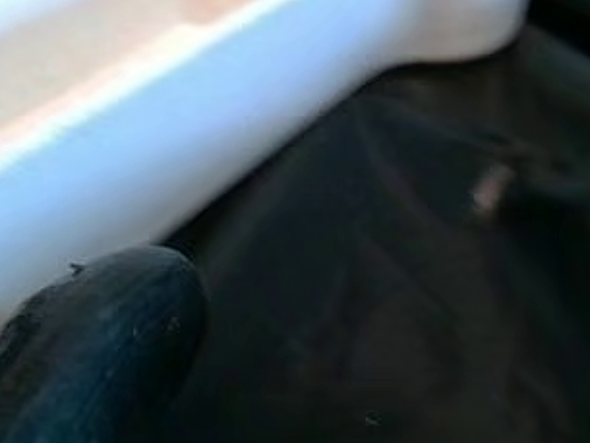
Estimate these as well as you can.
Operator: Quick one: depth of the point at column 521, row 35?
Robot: ~17.3 centimeters
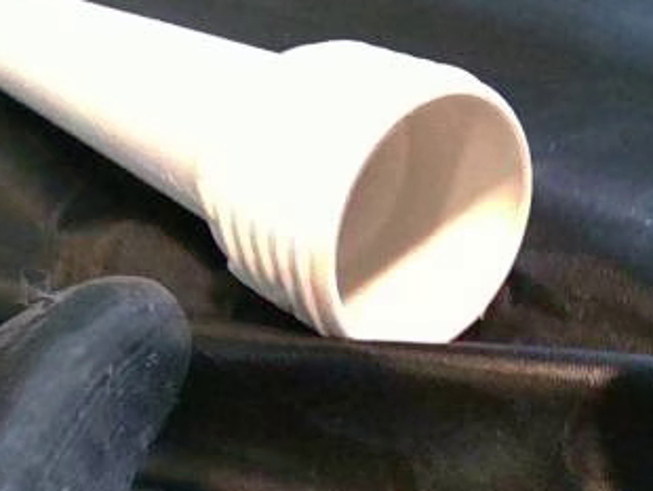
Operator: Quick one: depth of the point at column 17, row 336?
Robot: ~7.8 centimeters
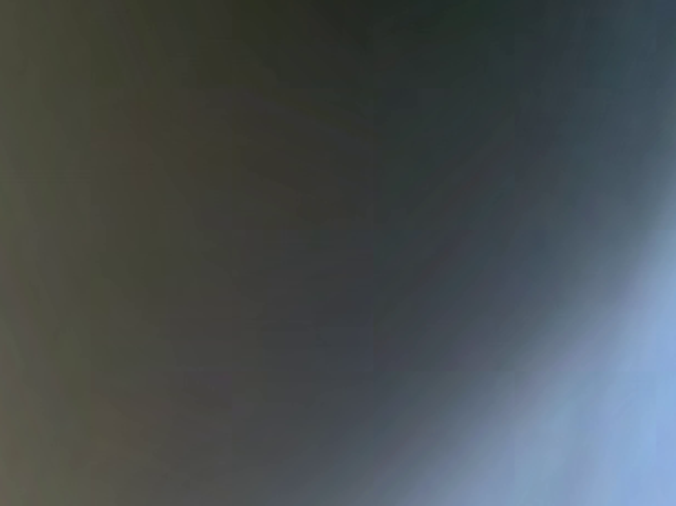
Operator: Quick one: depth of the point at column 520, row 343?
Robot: ~4.8 centimeters
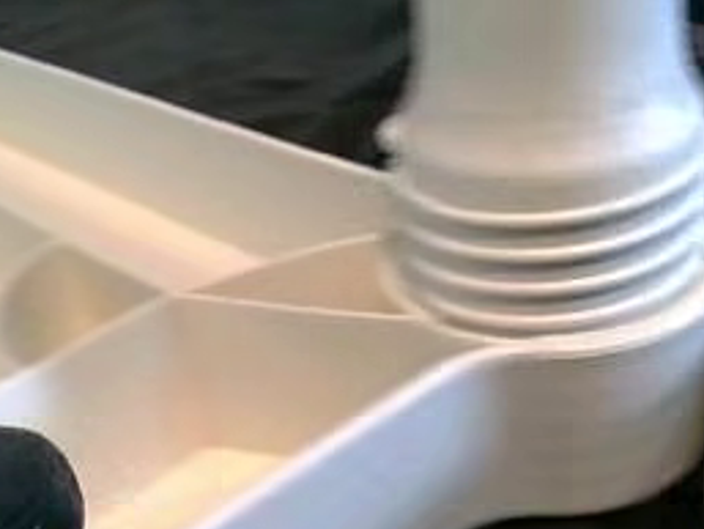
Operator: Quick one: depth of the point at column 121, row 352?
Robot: ~16.6 centimeters
